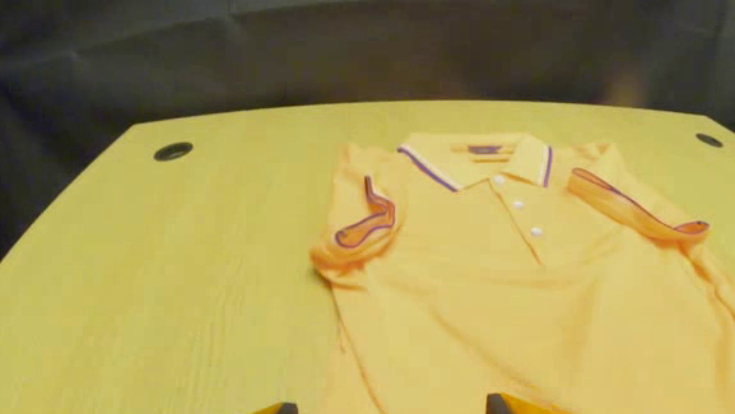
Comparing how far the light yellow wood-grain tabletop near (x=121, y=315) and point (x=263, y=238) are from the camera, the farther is point (x=263, y=238).
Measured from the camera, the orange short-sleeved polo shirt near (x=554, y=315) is 24cm away.
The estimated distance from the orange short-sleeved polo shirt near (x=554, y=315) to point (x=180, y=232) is 33cm.
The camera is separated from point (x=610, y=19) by 55cm.
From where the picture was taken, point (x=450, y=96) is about 65cm away.
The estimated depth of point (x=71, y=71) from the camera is 61cm.
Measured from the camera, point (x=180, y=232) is 36cm away.
